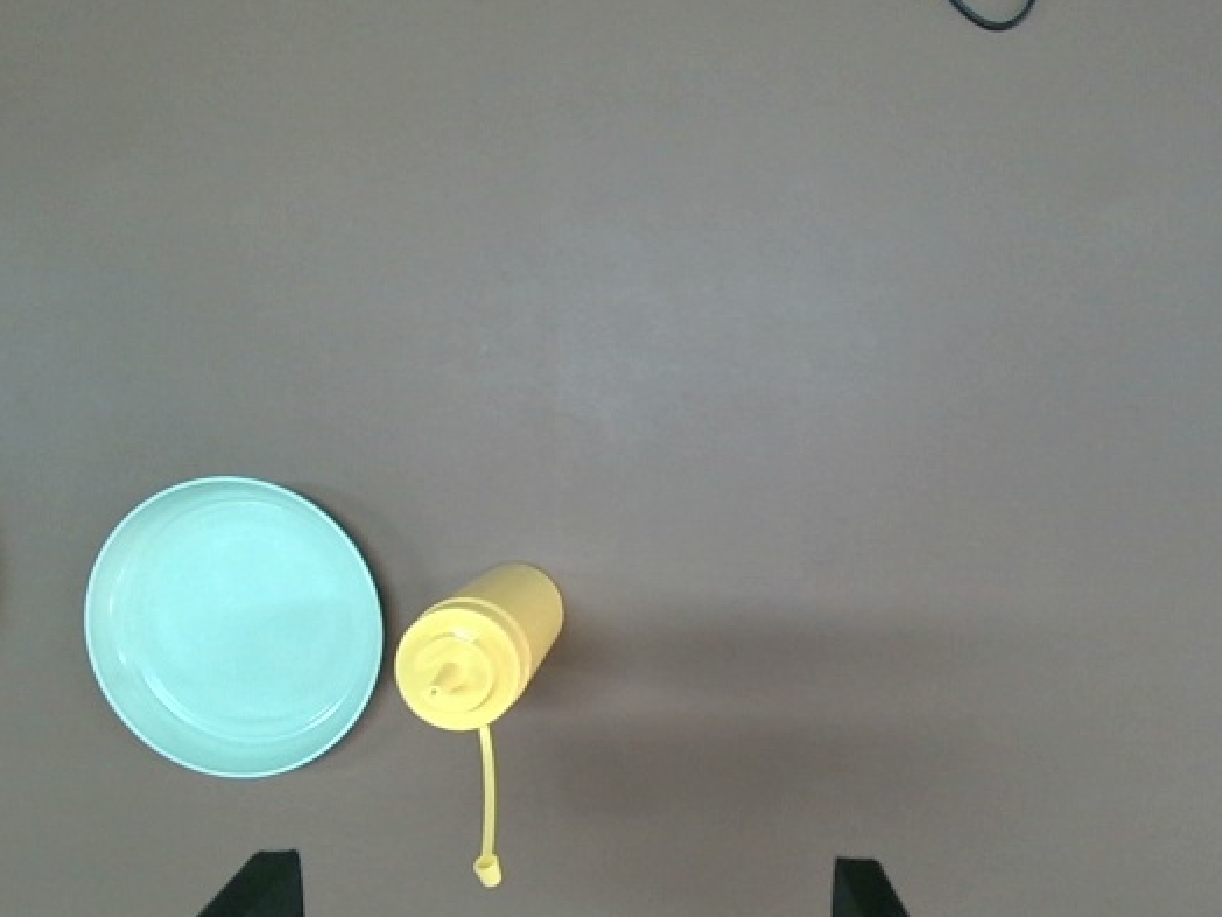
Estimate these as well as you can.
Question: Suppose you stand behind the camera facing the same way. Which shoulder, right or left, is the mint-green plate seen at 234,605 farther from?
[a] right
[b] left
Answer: [a]

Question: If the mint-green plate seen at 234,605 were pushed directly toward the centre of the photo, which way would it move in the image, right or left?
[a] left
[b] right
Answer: [b]

